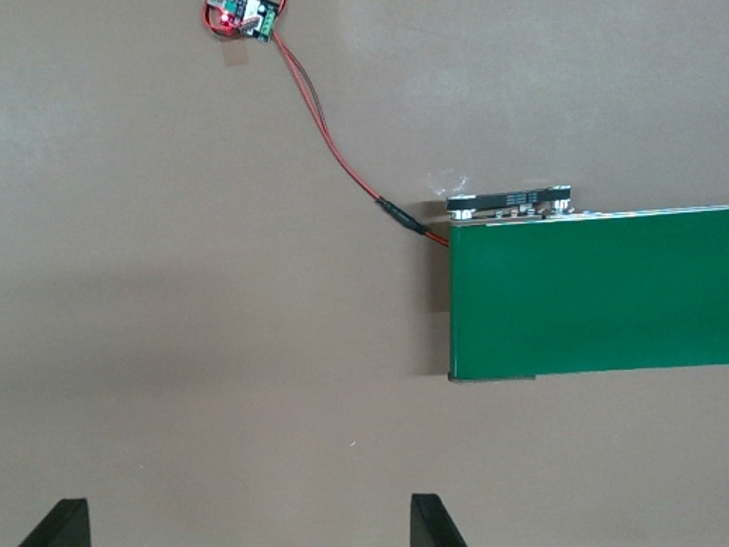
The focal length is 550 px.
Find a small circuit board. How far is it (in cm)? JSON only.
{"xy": [250, 14], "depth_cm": 50.5}
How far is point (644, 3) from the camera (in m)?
0.501
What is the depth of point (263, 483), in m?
0.644
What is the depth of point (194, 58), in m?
0.528
